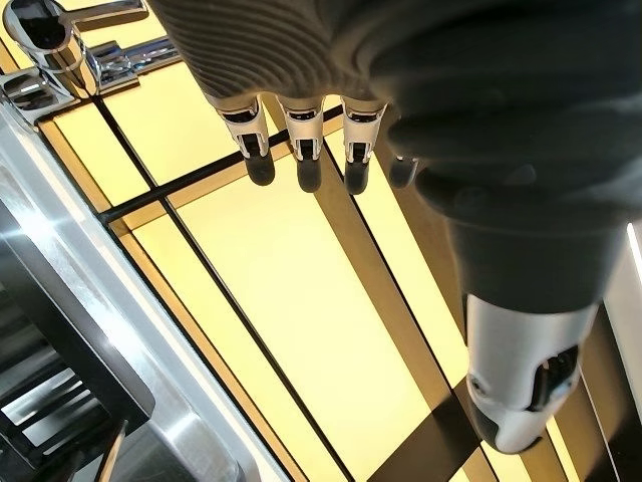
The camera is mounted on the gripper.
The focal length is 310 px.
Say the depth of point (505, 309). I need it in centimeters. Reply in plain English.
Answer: Point (505, 309) lies at roughly 6.5 cm from the camera.
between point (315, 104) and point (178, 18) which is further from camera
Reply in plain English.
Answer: In this photo, of point (315, 104) and point (178, 18), the more distant one is point (315, 104).
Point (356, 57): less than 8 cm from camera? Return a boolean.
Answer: True
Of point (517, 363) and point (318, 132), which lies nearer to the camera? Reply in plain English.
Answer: Out of point (517, 363) and point (318, 132), closest to the camera is point (517, 363).
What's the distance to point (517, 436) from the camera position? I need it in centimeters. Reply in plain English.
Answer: The z-distance from the camera to point (517, 436) is 8.5 cm.
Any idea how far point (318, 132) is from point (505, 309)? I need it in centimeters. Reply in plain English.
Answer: The 3D distance between point (318, 132) and point (505, 309) comes to 11.8 cm.
